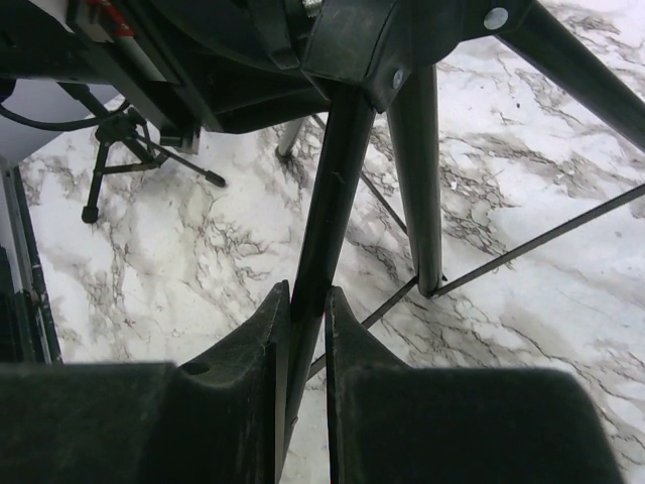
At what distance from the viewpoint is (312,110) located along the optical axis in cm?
19.9

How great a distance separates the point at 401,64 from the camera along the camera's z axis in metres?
0.114

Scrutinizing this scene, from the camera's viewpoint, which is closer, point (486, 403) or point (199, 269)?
point (486, 403)

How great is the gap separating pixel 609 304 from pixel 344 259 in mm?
202

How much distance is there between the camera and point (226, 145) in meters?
0.468

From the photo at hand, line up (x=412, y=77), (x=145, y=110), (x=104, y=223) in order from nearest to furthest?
(x=412, y=77)
(x=145, y=110)
(x=104, y=223)

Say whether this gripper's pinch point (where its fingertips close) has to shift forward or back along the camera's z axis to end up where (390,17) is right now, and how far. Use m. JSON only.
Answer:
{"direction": "back", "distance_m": 0.047}

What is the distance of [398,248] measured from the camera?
1.124ft

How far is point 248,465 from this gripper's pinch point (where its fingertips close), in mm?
84

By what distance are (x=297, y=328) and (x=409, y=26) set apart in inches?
3.92

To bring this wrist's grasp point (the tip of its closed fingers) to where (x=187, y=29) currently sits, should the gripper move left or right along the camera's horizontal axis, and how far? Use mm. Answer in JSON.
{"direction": "left", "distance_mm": 38}

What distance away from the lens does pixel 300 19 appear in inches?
4.58

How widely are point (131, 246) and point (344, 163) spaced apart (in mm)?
384

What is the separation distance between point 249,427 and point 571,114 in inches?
15.98

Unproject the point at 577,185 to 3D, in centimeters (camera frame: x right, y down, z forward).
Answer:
(20.9, -5.0, 32.4)

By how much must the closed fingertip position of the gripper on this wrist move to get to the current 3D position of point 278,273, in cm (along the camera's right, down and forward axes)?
(-3.7, 0.7, 21.6)

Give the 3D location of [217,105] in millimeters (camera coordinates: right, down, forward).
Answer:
(-48, -62, 174)

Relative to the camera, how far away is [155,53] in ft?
0.424

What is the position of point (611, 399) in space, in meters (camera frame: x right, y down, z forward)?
(0.183, 0.099, 0.250)

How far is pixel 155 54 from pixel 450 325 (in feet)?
0.853

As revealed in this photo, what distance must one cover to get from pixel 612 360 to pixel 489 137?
0.212 meters

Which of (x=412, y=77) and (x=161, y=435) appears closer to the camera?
(x=161, y=435)

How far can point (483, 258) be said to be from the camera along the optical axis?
317 mm

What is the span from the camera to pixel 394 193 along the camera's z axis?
1.214 ft

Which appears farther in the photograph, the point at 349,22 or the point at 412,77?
the point at 412,77

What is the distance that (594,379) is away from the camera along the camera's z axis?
258 mm

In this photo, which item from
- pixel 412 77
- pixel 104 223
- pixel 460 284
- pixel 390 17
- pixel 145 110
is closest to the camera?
pixel 390 17
